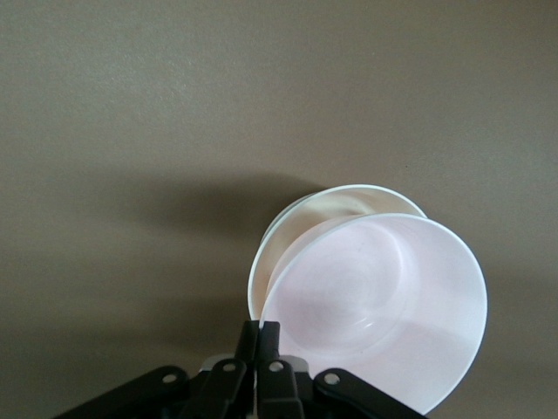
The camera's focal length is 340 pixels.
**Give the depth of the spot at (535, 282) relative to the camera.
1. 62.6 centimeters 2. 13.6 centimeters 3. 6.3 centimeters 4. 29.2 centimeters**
4

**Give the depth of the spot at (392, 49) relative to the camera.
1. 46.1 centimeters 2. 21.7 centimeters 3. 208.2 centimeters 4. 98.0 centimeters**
2

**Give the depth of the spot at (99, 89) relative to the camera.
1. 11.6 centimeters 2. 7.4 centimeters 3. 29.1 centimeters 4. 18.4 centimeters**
4

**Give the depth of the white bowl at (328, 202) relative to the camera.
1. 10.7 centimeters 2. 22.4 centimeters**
2

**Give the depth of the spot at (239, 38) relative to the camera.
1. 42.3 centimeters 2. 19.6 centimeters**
2

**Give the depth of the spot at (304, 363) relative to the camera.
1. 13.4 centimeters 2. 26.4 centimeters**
1

